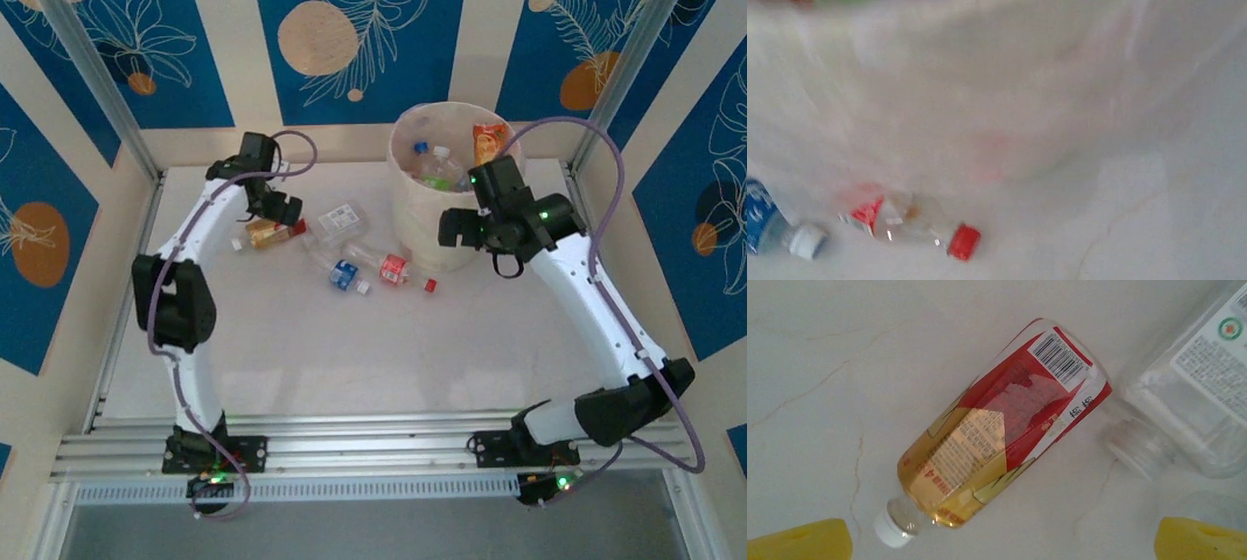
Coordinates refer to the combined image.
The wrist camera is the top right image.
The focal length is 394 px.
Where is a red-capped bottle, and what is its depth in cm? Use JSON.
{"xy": [913, 223], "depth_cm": 37.7}
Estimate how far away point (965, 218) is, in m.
0.374
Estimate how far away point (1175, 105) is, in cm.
36.8
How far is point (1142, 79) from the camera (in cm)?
37.5
